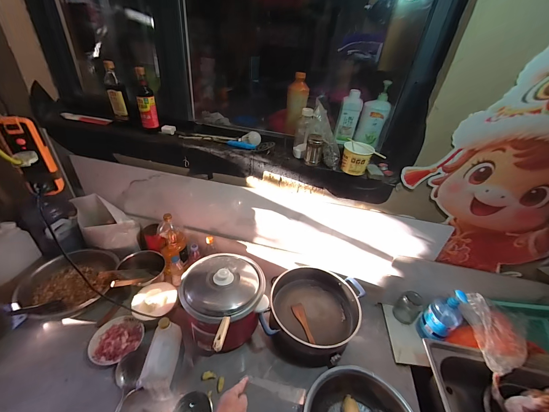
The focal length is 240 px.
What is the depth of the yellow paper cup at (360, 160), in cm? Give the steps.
Endpoints: (361, 142), (353, 175)
Actual size ≈ 12.8 cm
Size in pixels = √((361 − 353)² + (175 − 142)²) = 34 px
Distance = focal length × actual size / size in pixels = 240 × 12.8 / 34 = 90.4 cm
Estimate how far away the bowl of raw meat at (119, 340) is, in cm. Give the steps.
Endpoints: (90, 361), (142, 323)
Actual size ≈ 23.8 cm
Size in pixels = √((142 − 90)² + (361 − 323)²) = 64 px
Distance = focal length × actual size / size in pixels = 240 × 23.8 / 64 = 89.2 cm
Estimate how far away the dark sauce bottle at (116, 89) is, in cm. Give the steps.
Endpoints: (106, 59), (125, 120)
Actual size ≈ 26.0 cm
Size in pixels = √((125 − 106)² + (120 − 59)²) = 64 px
Distance = focal length × actual size / size in pixels = 240 × 26.0 / 64 = 97.5 cm
